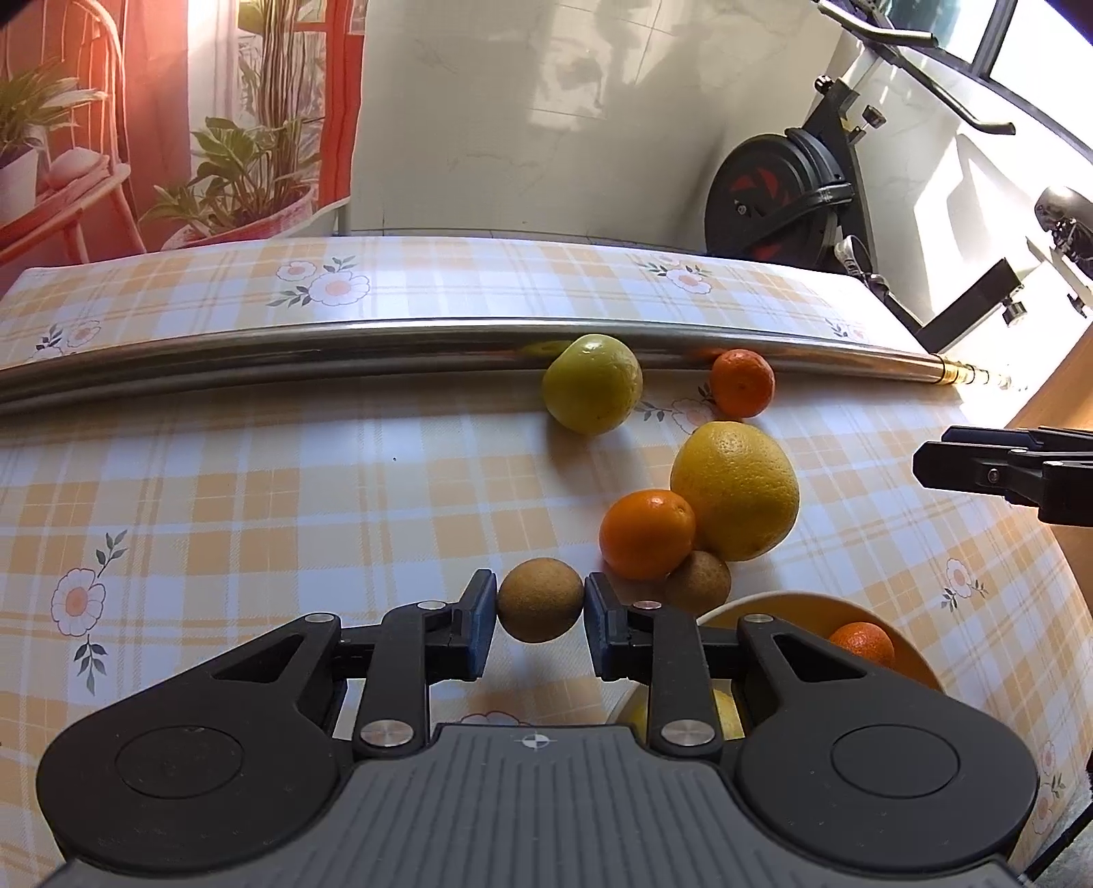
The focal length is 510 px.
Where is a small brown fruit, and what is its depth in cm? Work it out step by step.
Pixel: (540, 596)
Edges: (540, 558), (540, 642)
Span in the image = 642 - 558 = 84 px
True span ≈ 2.4 cm
Depth = focal length * true span / span in the image = 510 * 2.4 / 84 = 14.6 cm
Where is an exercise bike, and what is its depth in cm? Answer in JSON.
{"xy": [787, 199], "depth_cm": 99.9}
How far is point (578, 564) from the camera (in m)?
0.21
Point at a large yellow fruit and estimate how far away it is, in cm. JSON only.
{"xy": [738, 482], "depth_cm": 19.4}
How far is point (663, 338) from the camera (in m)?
0.28
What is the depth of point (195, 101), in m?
0.50
